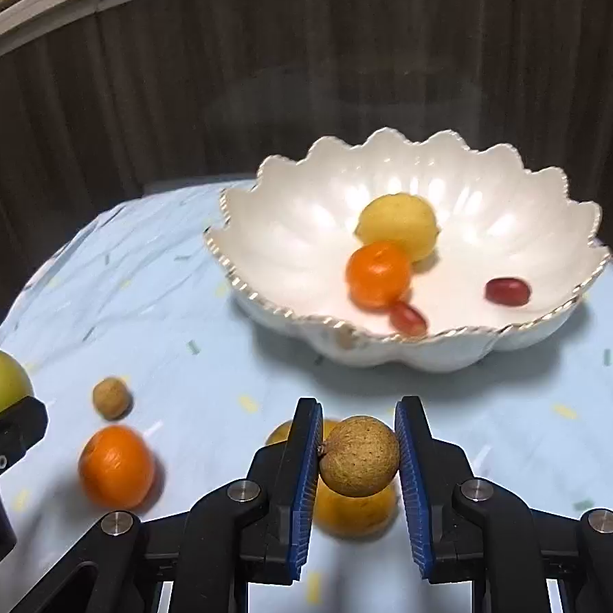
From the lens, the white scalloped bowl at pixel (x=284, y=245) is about 14 inches away.
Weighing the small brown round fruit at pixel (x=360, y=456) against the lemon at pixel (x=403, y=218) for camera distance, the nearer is the small brown round fruit.
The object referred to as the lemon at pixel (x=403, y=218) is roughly 2 inches long.
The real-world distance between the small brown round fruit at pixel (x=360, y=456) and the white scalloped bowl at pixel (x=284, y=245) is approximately 11 inches.
